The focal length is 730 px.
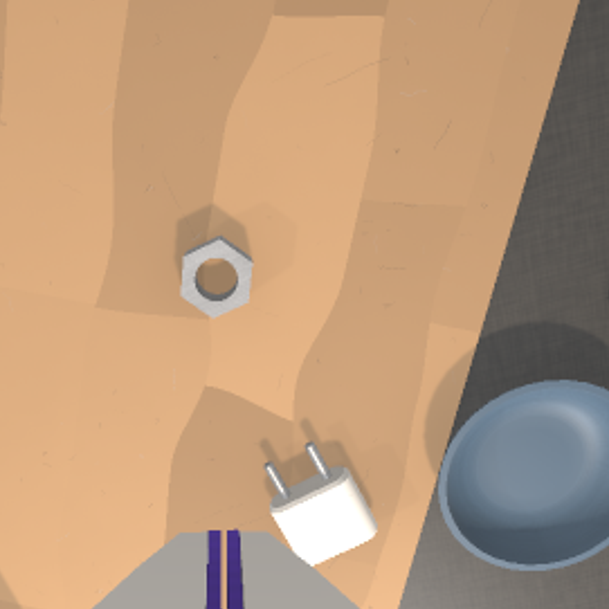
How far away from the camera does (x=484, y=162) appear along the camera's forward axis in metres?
0.29

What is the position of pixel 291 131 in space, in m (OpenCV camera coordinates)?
(-0.006, -0.062, 0.281)

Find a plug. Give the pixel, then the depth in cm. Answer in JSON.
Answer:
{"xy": [320, 511], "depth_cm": 29.7}

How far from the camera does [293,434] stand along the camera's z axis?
0.31 meters

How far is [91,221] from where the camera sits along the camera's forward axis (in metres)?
0.28

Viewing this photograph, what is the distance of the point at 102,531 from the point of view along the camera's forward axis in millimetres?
308

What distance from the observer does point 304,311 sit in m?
0.29

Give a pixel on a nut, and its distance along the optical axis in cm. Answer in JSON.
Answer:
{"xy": [216, 300], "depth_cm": 28.0}

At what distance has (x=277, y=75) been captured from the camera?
0.906 feet

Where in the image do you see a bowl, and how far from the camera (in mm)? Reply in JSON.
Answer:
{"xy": [547, 475], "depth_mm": 316}

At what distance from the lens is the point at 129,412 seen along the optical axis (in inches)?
11.72

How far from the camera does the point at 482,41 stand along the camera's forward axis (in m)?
0.28
